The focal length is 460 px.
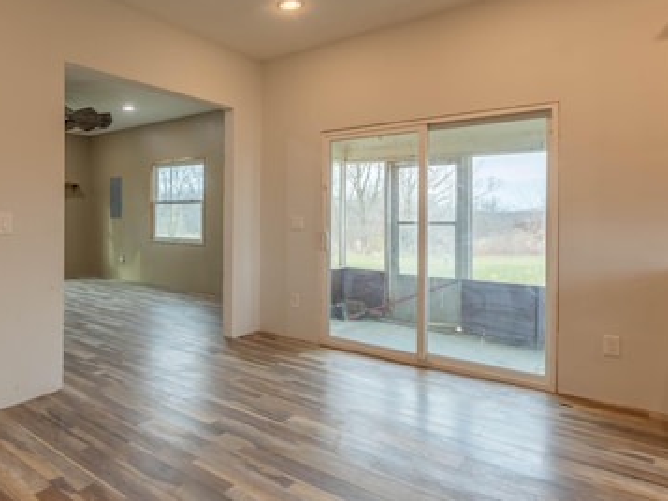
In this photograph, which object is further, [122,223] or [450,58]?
[122,223]

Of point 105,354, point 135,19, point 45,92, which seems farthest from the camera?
point 105,354

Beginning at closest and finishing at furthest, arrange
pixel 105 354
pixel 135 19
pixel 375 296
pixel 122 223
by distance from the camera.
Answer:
pixel 135 19 → pixel 105 354 → pixel 375 296 → pixel 122 223

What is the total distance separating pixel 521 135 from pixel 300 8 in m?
1.87

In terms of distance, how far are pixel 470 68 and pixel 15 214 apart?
11.0 feet

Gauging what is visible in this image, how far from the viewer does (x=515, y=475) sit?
2.48 metres

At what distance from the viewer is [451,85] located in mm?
3733

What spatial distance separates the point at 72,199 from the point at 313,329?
20.1 ft

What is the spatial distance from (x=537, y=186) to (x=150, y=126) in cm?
602

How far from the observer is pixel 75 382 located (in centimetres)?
302

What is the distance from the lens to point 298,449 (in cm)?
248

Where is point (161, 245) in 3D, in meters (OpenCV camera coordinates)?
(-2.93, -0.09, 7.39)

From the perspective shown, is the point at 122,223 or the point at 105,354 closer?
the point at 105,354

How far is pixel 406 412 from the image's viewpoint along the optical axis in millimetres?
3086

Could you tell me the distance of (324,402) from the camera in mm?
3114

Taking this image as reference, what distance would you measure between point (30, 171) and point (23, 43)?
0.79 m

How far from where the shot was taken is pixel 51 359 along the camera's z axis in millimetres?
2786

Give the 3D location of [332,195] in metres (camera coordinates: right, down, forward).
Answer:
(-0.06, -0.53, 4.37)

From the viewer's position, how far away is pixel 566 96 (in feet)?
11.2

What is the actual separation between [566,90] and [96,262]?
25.9ft

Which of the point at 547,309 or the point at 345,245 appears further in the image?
the point at 345,245

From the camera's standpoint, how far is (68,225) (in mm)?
7947

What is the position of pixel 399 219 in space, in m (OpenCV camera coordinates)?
(0.50, -0.29, 4.20)
